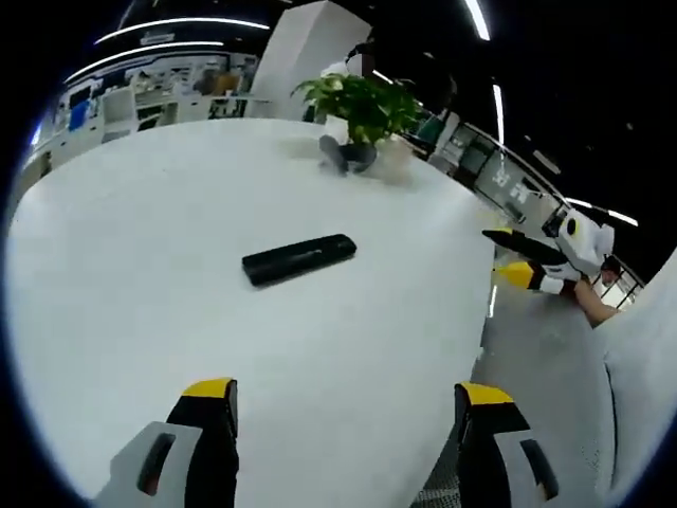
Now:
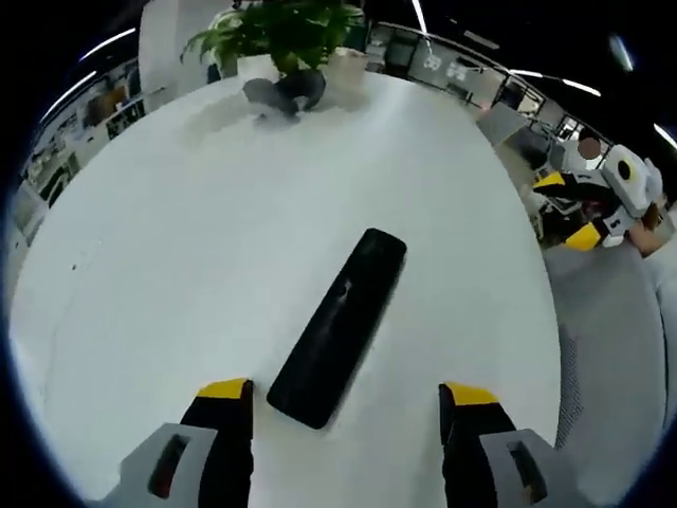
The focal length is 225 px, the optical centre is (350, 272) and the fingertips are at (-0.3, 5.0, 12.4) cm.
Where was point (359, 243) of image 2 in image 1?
[332, 236]
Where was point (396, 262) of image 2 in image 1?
[346, 254]
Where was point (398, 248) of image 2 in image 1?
[351, 246]
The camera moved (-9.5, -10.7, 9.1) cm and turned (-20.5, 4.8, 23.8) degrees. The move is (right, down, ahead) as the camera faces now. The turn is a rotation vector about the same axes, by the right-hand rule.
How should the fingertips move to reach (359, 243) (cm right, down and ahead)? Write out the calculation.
In image 1: (332, 236)
Lens distortion: small
Without the rotation = (332, 236) rotated by (20.5, -4.8, -23.8) degrees = (277, 162)
Shift in x = 277 - 359 = -82 px
Pixels from centre = 277 - 350 = -73 px
Depth = (focal length · move right - pixels from centre · move ahead) / shift = (225 · (-9.5) - (-73) · 9.1) / (-82) = (-2137.5 - (-664.3)) / (-82) = -1473.2 / (-82) = 18.0 cm
Right of the camera = (x - centre x) · depth / focal length = (359 - 350) · 18.0 / 225 = 0.7 cm
Down from the camera = (y - centre y) · depth / focal length = (243 - 272) · 18.0 / 225 = -2.3 cm
From the fingertips = (right, down, depth) - fingertips = (0.7, -2.3, 18.0) - (-0.3, 5.0, 12.4) = (1.0, -7.3, 5.6) cm
Is that point where the fingertips would close? no
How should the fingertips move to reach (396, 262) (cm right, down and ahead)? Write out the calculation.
In image 1: (346, 254)
Lens distortion: small
Without the rotation = (346, 254) rotated by (20.5, -4.8, -23.8) degrees = (301, 177)
Shift in x = 301 - 396 = -95 px
Pixels from centre = 301 - 350 = -49 px
Depth = (focal length · move right - pixels from centre · move ahead) / shift = (225 · (-9.5) - (-49) · 9.1) / (-95) = (-2137.5 - (-445.9)) / (-95) = -1691.6 / (-95) = 17.8 cm
Right of the camera = (x - centre x) · depth / focal length = (396 - 350) · 17.8 / 225 = 3.6 cm
Down from the camera = (y - centre y) · depth / focal length = (262 - 272) · 17.8 / 225 = -0.8 cm
From the fingertips = (right, down, depth) - fingertips = (3.6, -0.8, 17.8) - (-0.3, 5.0, 12.4) = (3.9, -5.8, 5.4) cm
Is that point where the fingertips would close? no
